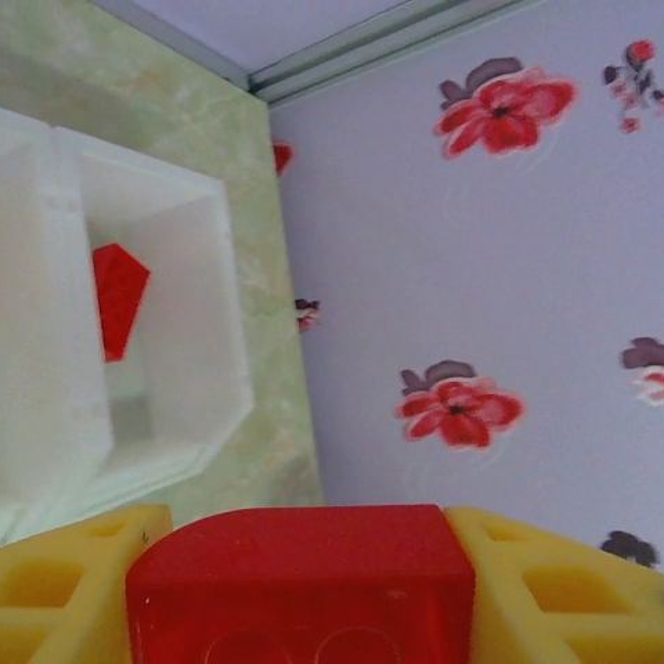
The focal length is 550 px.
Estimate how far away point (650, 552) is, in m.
0.45
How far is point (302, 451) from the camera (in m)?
0.52
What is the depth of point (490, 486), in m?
0.51
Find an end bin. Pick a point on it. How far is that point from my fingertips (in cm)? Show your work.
Where the fingertips would meet: pixel (300, 501), depth ~ 9.5 cm
End bin: pixel (206, 332), depth ~ 33.5 cm
Ahead = object depth - fingertip depth = 33.5 - 9.5 = 24.0 cm
Right of the fingertips ~ -5.5 cm
Down from the fingertips ~ -2.9 cm
Distance = sqrt(ahead**2 + right**2 + down**2) = sqrt(24.0**2 + (-5.5)**2 + (-2.9)**2) = 24.8 cm
